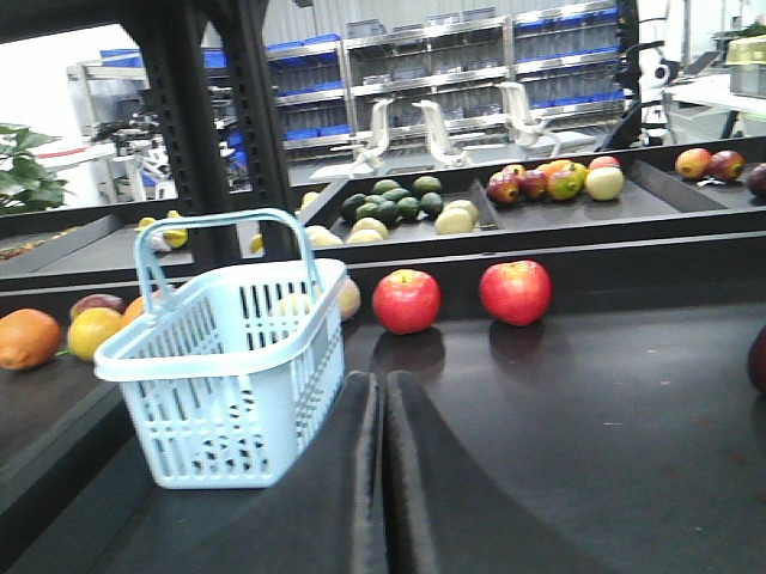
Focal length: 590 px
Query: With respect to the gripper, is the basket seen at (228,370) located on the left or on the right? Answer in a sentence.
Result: The lateral correction needed for the basket seen at (228,370) is to the left.
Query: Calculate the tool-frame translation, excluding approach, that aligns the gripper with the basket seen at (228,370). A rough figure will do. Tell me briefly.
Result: You'd move 12 cm to the left and 18 cm down.
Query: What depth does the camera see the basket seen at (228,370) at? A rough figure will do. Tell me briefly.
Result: The basket seen at (228,370) sits 49 cm from the camera.
